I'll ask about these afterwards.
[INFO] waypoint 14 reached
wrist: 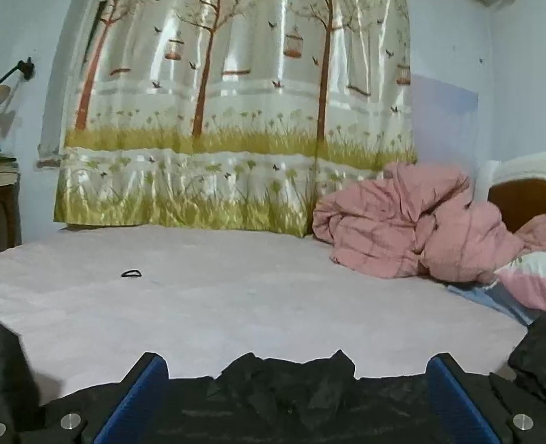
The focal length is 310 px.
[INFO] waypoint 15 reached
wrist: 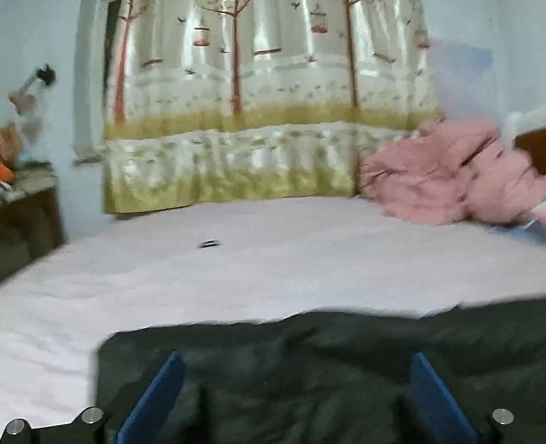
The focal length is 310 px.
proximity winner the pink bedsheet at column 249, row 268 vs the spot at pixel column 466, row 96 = The pink bedsheet at column 249, row 268
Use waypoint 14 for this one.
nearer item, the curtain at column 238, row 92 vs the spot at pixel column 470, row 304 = The spot at pixel column 470, row 304
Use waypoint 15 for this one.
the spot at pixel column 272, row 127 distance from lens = 130.7 centimetres
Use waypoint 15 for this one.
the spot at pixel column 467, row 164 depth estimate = 94.7 centimetres
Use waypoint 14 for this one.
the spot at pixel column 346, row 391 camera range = 33.5 centimetres
